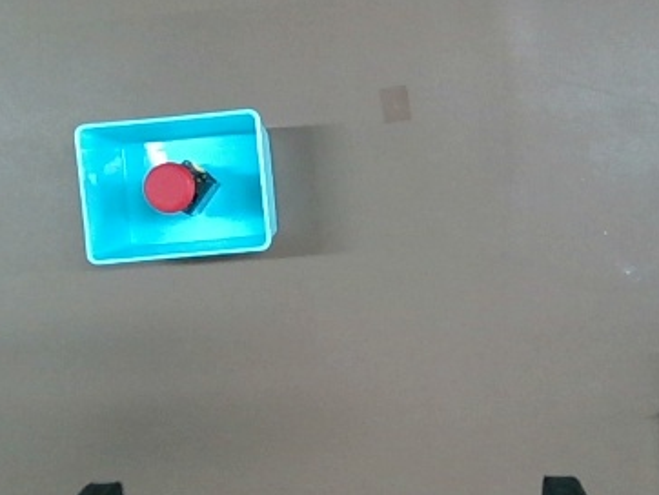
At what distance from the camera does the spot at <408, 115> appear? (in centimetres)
Around 60 centimetres
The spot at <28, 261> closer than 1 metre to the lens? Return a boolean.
True
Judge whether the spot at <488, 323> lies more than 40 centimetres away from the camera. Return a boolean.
True
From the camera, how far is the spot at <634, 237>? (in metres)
Around 0.58 metres
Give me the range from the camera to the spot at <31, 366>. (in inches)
Around 25 inches
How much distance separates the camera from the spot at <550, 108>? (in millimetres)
Around 584 millimetres
